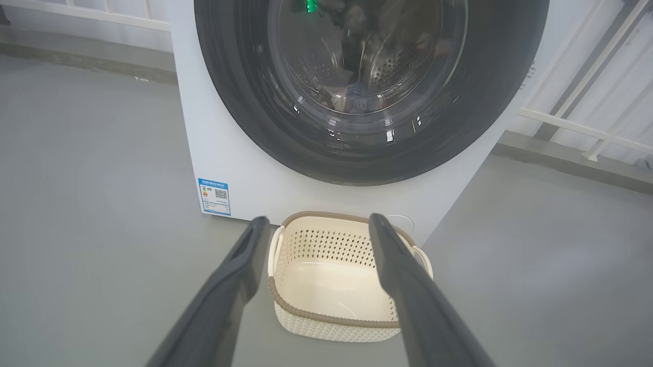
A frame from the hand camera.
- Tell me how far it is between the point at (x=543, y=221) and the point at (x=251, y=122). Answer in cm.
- approx 120.9 centimeters
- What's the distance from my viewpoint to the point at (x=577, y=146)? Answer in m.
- About 1.536 meters from the camera.
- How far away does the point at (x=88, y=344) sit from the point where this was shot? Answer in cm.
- The camera is 40.3 centimeters from the point at (x=88, y=344).
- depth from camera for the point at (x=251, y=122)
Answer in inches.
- Roughly 17.4 inches.
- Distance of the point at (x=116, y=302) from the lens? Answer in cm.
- I'd estimate 46.2 centimeters.
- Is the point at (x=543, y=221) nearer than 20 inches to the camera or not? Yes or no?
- No.
